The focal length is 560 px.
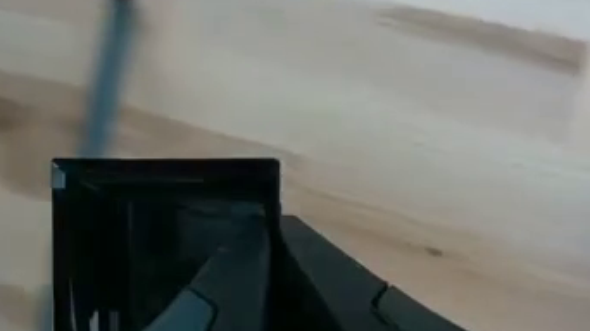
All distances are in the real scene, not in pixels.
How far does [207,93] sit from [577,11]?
0.16 m

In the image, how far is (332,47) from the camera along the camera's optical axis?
0.839 feet

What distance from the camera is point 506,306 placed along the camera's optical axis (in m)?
0.24

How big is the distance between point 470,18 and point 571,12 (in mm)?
40

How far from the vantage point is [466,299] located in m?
0.24

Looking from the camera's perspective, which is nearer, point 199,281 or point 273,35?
point 199,281

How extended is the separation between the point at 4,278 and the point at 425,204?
0.21 meters

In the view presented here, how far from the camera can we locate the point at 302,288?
0.08 m

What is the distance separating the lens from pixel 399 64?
0.25 metres

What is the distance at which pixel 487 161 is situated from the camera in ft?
0.80

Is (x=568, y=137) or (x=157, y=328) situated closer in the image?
(x=157, y=328)

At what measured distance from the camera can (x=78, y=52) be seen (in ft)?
0.89

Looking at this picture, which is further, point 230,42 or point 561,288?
point 230,42

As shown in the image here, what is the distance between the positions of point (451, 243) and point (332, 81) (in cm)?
8.6

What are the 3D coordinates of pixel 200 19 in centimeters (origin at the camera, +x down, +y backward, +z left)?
(-7.0, -26.4, 4.6)

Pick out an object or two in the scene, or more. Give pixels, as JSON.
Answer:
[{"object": "small square plate", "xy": [145, 249]}]

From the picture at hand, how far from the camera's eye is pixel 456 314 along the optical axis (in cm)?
24.2

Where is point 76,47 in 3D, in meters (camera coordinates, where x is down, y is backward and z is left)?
(-0.060, -0.272, 0.111)
